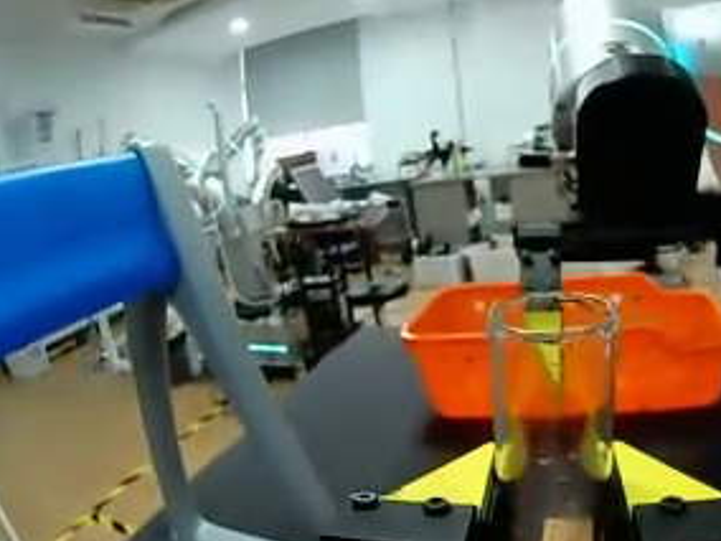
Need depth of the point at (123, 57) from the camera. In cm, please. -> 479
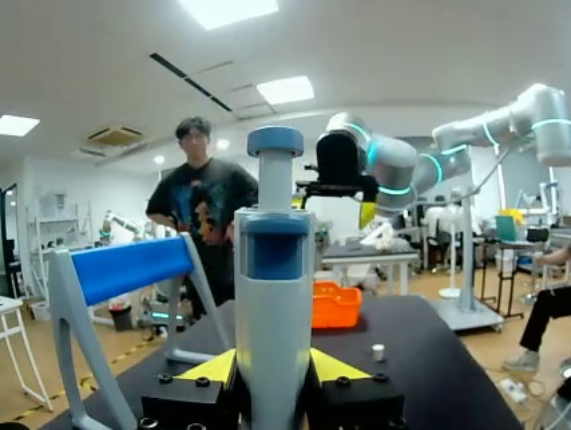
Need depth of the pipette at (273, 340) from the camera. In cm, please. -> 9
